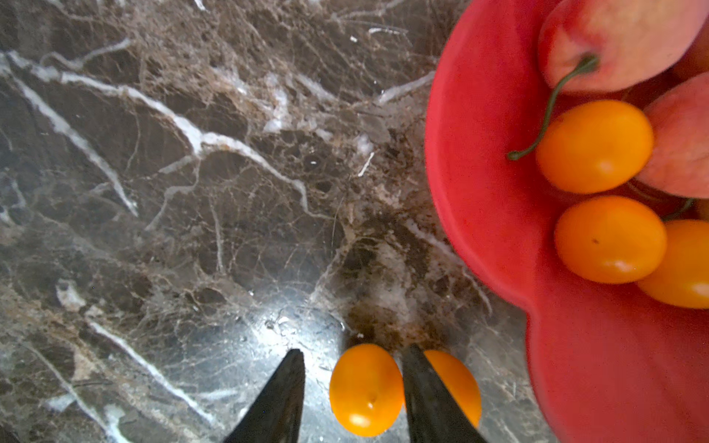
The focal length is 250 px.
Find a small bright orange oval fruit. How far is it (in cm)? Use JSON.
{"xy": [609, 233], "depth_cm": 9.3}
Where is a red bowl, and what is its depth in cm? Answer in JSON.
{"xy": [619, 349], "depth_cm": 9.9}
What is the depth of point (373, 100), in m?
0.117
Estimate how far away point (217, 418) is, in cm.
13.3
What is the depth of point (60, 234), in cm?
12.5
